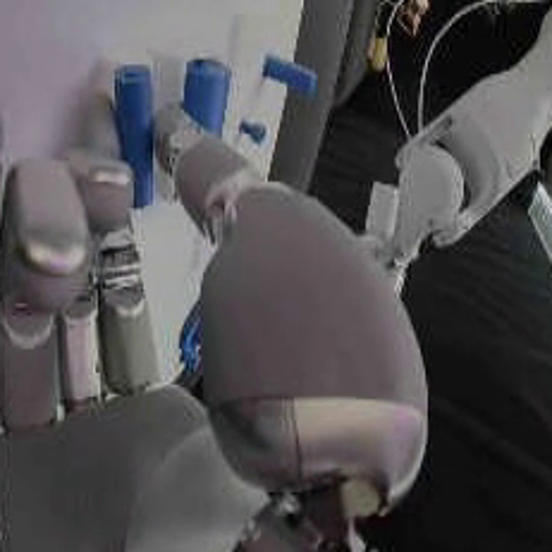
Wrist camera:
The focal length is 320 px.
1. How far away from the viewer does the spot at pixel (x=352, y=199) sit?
191 cm.
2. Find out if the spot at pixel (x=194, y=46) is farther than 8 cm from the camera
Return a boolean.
True
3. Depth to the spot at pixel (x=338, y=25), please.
49 cm.
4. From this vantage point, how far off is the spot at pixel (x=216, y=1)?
15 cm.
